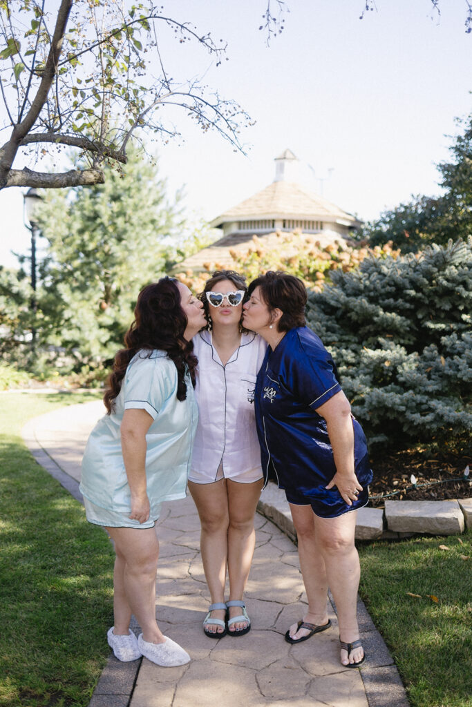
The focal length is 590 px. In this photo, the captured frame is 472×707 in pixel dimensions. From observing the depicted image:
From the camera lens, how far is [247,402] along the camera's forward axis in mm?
3045

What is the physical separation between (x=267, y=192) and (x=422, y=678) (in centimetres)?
1875

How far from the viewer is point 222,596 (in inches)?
129

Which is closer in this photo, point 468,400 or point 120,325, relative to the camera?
point 468,400

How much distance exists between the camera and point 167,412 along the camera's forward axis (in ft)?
8.84

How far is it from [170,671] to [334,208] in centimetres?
1849

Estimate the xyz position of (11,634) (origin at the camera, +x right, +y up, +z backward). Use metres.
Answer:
(-1.19, -1.49, -3.10)

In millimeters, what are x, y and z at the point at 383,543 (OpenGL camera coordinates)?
(1067, -1374, -4227)

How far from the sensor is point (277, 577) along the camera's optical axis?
3.88m

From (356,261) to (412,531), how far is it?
4.63m

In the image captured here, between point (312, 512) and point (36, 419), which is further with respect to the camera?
point (36, 419)

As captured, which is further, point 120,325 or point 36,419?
point 120,325

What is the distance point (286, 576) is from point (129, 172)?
12.9m

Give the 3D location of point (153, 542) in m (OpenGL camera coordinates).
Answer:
(-0.39, -0.88, -2.73)

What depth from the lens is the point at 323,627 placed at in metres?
3.19

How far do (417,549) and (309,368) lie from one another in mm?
2082

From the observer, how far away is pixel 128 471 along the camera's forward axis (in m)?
2.63

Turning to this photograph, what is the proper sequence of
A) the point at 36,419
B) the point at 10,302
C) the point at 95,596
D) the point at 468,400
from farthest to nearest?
the point at 10,302 > the point at 36,419 > the point at 468,400 > the point at 95,596

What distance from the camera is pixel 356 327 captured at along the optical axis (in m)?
5.71

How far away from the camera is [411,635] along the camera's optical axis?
2984mm

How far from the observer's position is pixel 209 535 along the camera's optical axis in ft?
10.6

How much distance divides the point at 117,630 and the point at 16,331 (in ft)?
43.0

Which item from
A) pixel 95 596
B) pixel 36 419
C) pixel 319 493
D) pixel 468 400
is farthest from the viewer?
pixel 36 419
